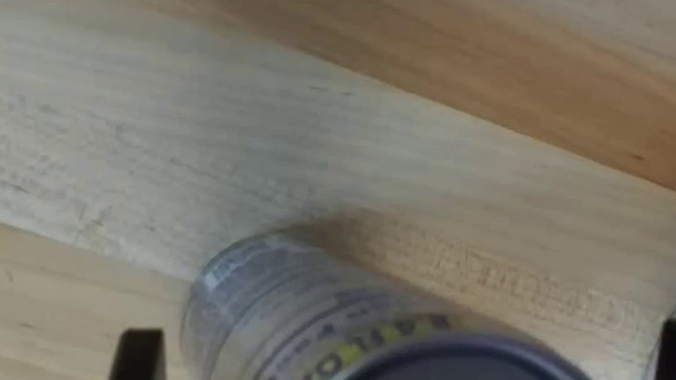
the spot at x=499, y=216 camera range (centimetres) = 27.1
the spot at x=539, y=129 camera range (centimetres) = 27.3
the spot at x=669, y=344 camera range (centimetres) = 16.2
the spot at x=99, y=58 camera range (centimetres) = 24.1
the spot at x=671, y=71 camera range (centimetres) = 28.2
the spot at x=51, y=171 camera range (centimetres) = 23.9
